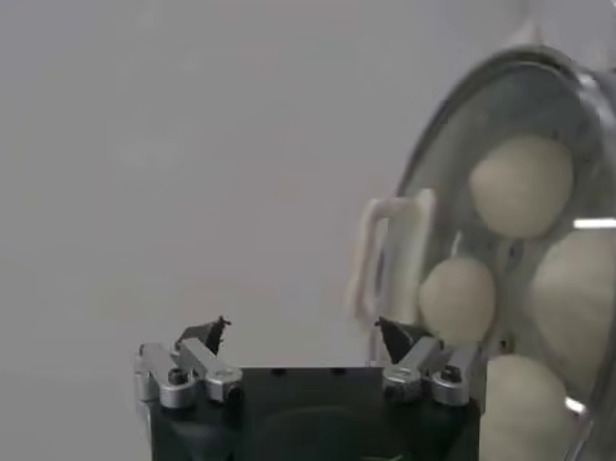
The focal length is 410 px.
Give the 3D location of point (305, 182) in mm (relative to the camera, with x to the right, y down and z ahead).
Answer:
(-5, -68, 585)

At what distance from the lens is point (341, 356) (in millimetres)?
574

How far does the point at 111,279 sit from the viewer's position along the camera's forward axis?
0.514 metres

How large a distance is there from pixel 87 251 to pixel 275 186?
0.859 feet

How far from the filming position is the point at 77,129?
0.520 meters

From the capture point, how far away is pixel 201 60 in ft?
1.875

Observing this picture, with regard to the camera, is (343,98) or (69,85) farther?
(343,98)

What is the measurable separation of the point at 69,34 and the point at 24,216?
0.250m

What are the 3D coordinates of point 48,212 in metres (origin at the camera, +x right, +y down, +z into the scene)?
(-0.331, -0.023, 0.502)

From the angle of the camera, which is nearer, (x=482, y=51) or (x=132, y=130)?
(x=132, y=130)

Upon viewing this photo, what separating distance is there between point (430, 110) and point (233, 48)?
30.3 cm

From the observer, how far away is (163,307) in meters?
0.527

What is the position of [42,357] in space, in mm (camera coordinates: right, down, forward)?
(-330, 158, 486)

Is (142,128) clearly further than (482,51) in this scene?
No

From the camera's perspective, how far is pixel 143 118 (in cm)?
54.3

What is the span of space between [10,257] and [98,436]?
0.250m

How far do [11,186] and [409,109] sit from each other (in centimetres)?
55.4

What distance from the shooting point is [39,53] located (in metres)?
0.517

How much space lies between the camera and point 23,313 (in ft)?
1.592

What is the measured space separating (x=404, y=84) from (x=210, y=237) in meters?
0.366

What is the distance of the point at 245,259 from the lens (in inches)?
21.95
